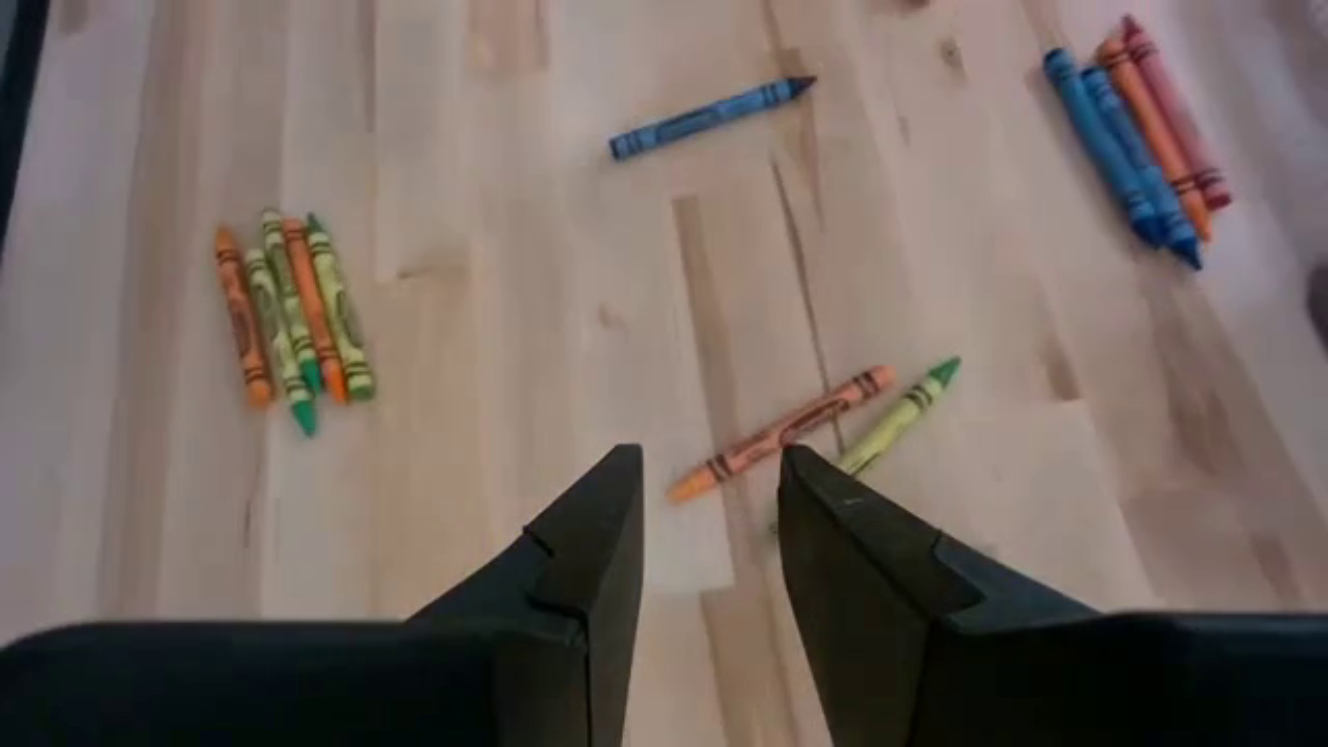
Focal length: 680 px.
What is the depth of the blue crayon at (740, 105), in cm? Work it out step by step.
Real size ≈ 9.2 cm
Endpoints: (611, 150), (815, 80)
Size in the image = sqrt((815 - 611)^2 + (150 - 80)^2) = 216 px
Distance = focal length * real size / size in the image = 680 * 9.2 / 216 = 29.0 cm
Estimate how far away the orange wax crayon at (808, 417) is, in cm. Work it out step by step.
Real size ≈ 9.2 cm
Endpoints: (670, 497), (891, 370)
Size in the image = sqrt((891 - 670)^2 + (497 - 370)^2) = 255 px
Distance = focal length * real size / size in the image = 680 * 9.2 / 255 = 24.5 cm
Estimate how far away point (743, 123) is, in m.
0.287
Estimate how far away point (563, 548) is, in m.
0.071
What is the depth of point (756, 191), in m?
0.276
